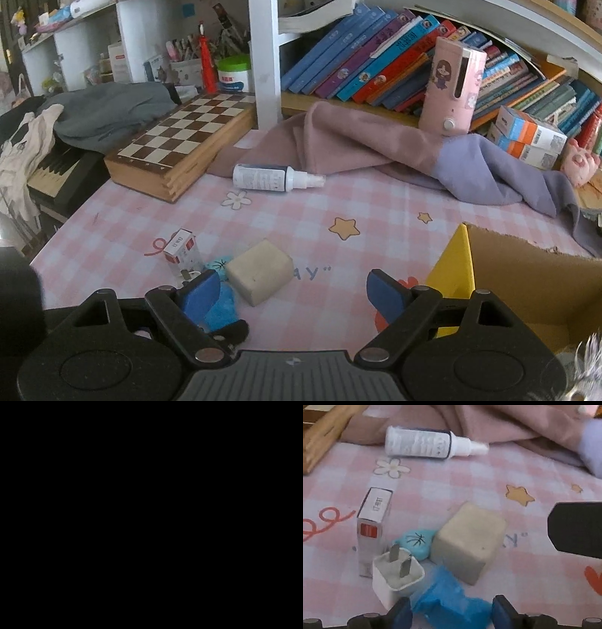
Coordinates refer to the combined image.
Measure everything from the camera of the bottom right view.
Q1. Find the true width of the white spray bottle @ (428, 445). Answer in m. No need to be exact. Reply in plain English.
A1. roughly 0.03 m

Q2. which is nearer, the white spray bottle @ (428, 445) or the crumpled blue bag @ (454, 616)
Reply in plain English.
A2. the crumpled blue bag

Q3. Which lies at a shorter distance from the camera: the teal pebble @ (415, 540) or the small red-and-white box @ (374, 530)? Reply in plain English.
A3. The small red-and-white box is nearer the lens.

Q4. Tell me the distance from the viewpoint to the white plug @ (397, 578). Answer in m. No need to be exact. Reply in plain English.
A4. About 0.16 m from the camera.

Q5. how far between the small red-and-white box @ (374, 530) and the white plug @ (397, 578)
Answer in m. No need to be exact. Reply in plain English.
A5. Roughly 0.03 m in a straight line.

